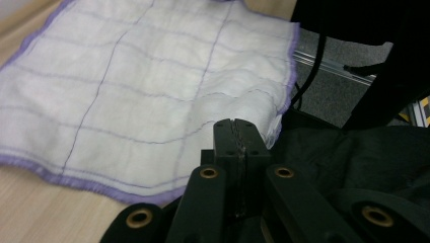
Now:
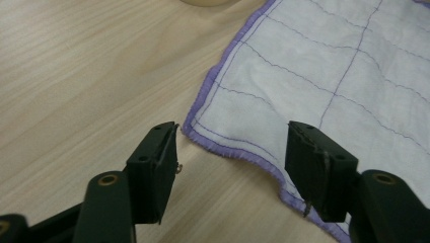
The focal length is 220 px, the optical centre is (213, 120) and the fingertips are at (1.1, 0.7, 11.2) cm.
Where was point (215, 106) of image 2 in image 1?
out of view
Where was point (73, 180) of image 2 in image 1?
out of view
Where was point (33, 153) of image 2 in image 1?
out of view
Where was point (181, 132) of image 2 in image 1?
out of view
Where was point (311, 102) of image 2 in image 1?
[81, 95]
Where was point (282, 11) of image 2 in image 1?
[59, 28]
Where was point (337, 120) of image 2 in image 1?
[103, 103]
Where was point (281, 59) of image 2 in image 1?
[53, 68]
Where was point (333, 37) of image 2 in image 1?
[105, 38]
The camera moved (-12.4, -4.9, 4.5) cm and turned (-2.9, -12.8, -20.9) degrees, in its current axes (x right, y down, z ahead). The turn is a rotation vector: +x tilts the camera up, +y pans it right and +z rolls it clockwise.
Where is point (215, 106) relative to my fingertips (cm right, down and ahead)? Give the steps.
Match in image 1: out of view, so can't triangulate
Depth ≈ 14.8 cm
Right of the camera = (x - centre x) × depth / focal length = (215 - 213) × 14.8 / 220 = 0.1 cm
Down from the camera = (y - centre y) × depth / focal length = (106 - 120) × 14.8 / 220 = -0.9 cm
From the fingertips = (right, down, depth) - fingertips = (0.1, -0.9, 14.8) - (1.1, 0.7, 11.2) = (-1.0, -1.6, 3.6) cm
Between the fingers? no
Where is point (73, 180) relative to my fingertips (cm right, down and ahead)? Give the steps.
Match in image 1: out of view, so can't triangulate
Depth ≈ 11.9 cm
Right of the camera = (x - centre x) × depth / focal length = (73 - 213) × 11.9 / 220 = -7.6 cm
Down from the camera = (y - centre y) × depth / focal length = (180 - 120) × 11.9 / 220 = 3.2 cm
From the fingertips = (right, down, depth) - fingertips = (-7.6, 3.2, 11.9) - (1.1, 0.7, 11.2) = (-8.7, 2.5, 0.7) cm
Between the fingers? no
